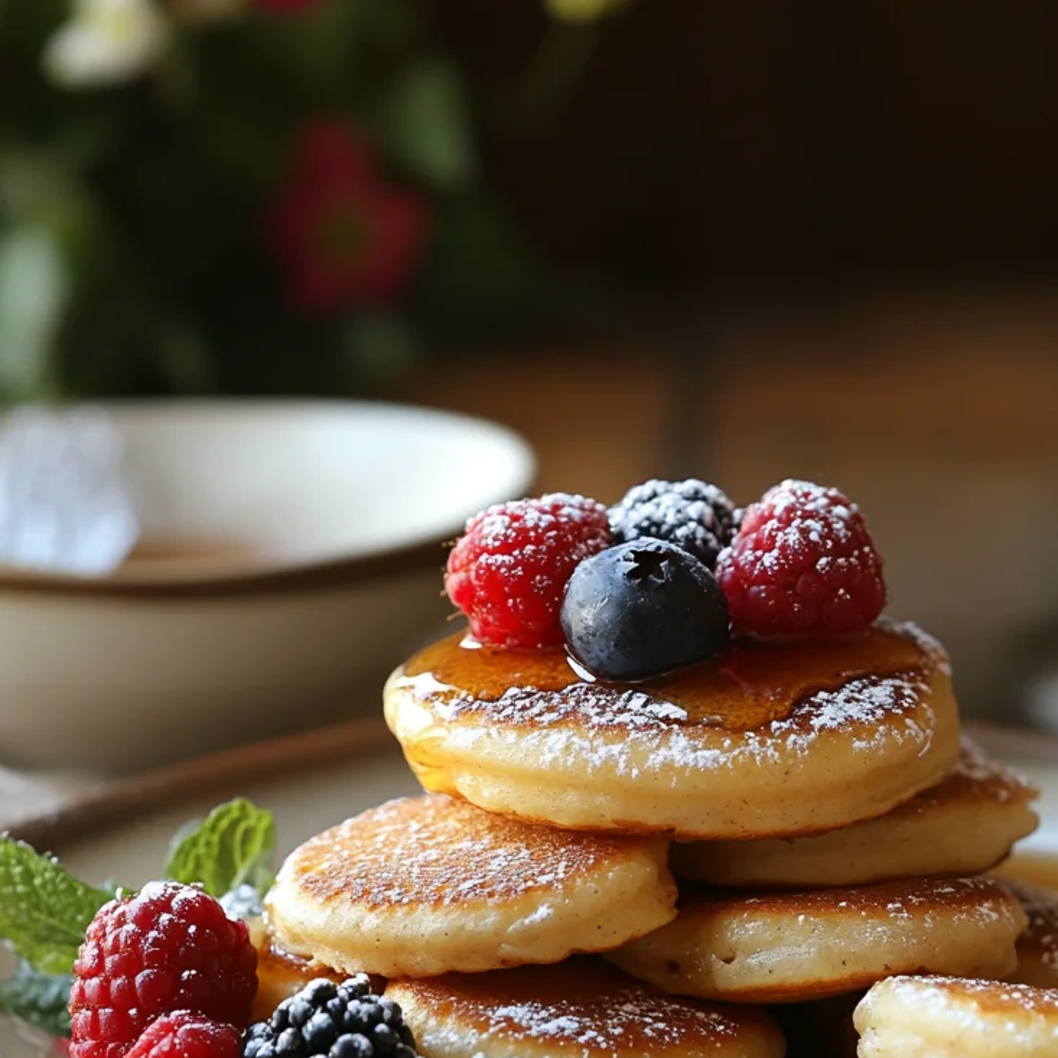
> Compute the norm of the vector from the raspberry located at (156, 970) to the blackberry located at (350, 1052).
1.3 inches
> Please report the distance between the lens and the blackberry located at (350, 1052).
13.8 inches
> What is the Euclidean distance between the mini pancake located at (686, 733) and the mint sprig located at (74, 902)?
3.4 inches
